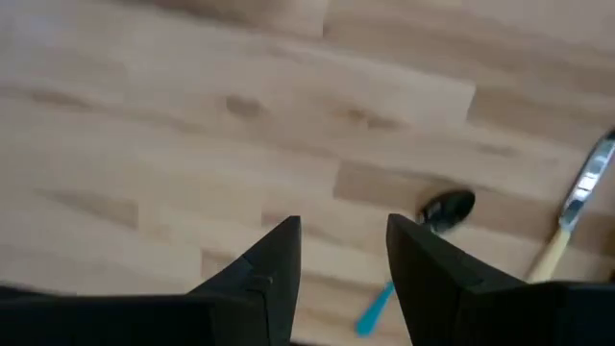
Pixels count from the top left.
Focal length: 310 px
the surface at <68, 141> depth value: 30.1 centimeters
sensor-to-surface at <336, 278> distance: 33.5 centimeters
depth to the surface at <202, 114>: 29.0 centimeters
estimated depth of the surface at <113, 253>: 33.4 centimeters
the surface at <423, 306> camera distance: 7.8 centimeters
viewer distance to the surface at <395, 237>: 9.5 centimeters
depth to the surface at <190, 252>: 33.1 centimeters
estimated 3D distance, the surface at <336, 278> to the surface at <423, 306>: 26.8 centimeters
